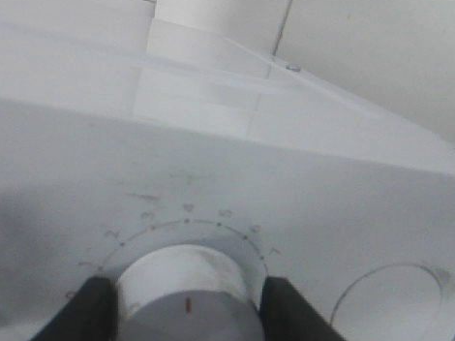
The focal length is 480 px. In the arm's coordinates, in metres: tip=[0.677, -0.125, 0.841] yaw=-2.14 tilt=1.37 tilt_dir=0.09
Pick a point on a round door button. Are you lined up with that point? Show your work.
Round door button: pixel (386, 312)
Where the gripper would land if lowered vertically: (185, 318)
Error right in the image ≈ 0.006 m
Error up in the image ≈ 0.005 m
Image right, in the arm's axes = (cos(yaw), sin(yaw)) = (cos(-2.14), sin(-2.14)) = (-0.539, -0.842)
Image up, in the arm's axes = (-sin(yaw), cos(yaw)) = (0.842, -0.539)
Move = error right × image right + error up × image up = 0.006 × (-0.539, -0.842) + 0.005 × (0.842, -0.539) = (0.001, -0.008) m
New position = tip + move = (0.677, -0.125) + (0.001, -0.008) = (0.678, -0.133) m
Length of the move = √(0.001² + (-0.008)²) = 0.008 m
Lined up (within 0.02 m)? 0.008 < 0.02, so yes
